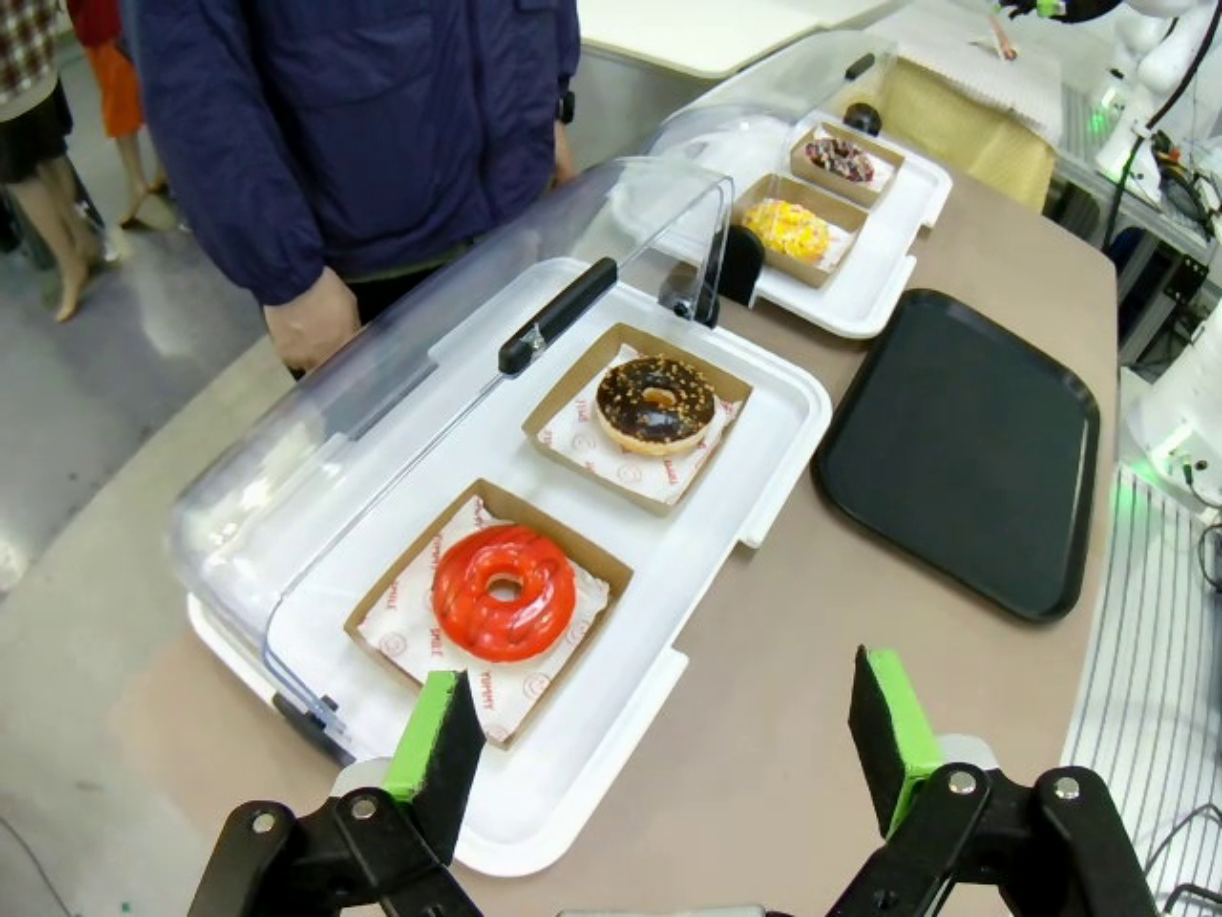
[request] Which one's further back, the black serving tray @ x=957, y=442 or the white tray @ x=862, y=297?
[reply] The white tray
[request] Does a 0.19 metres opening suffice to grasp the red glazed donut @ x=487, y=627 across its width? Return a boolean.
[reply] True
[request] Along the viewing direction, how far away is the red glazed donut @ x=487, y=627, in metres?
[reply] 0.406 metres
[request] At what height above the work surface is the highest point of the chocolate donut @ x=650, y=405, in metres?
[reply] 0.034 metres
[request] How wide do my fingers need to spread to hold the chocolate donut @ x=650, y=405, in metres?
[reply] 0.092 metres
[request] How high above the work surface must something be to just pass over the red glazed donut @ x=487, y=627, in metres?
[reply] 0.045 metres
